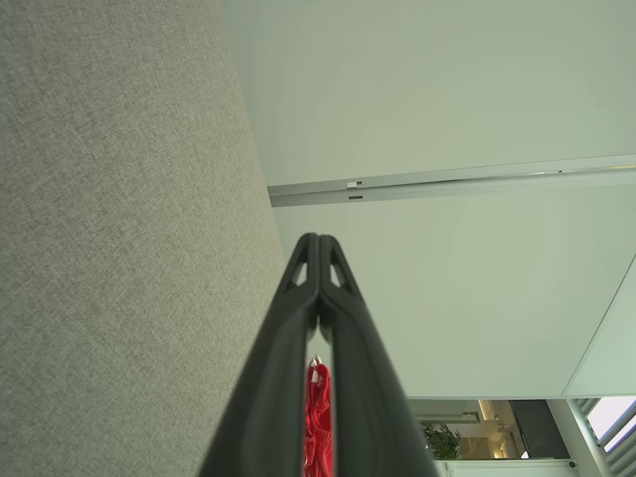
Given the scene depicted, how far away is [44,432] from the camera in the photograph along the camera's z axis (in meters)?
0.121

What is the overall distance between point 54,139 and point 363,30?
0.543 m

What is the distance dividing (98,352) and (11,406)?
0.124 feet

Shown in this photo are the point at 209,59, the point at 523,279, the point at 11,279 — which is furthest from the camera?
the point at 523,279

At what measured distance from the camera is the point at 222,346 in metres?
0.258

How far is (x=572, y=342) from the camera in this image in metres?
1.035

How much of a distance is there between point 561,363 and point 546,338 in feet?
0.593

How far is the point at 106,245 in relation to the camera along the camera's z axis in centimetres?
15.0

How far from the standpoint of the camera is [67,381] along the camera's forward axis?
131 mm

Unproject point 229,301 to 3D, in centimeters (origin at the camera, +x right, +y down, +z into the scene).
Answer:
(-7.5, 5.4, 27.3)

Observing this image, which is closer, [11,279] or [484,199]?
[11,279]

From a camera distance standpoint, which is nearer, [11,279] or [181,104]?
[11,279]

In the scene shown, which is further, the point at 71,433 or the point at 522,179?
the point at 522,179

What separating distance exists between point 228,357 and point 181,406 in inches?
2.56

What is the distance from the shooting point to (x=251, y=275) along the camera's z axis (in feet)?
1.069

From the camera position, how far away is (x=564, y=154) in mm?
658

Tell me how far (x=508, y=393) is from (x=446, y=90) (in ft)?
3.798

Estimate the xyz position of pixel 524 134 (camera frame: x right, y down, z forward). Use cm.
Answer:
(41.0, -20.6, 63.8)

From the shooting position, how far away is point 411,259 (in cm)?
84.1

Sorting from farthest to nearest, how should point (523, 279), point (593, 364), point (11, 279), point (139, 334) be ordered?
point (593, 364), point (523, 279), point (139, 334), point (11, 279)

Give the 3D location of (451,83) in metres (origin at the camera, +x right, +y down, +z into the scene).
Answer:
(0.243, -0.283, 0.581)

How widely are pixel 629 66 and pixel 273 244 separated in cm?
67.7

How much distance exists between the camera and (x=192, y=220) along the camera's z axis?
0.222 meters
